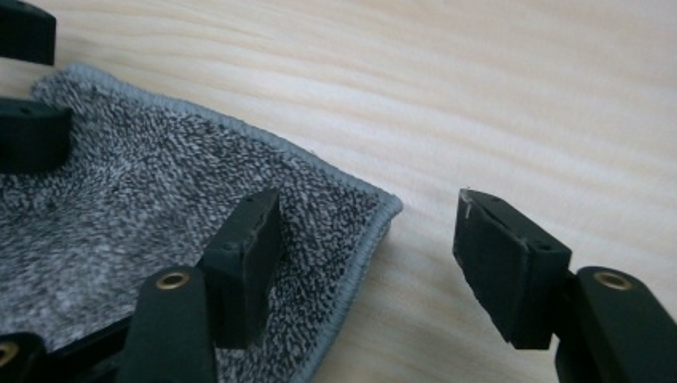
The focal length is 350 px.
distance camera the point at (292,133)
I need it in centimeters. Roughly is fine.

14

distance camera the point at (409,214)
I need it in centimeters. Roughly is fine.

13

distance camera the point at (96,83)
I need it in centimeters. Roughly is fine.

12

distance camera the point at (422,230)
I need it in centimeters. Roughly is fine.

12

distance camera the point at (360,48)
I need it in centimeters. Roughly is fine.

16

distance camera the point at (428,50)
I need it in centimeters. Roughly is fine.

16

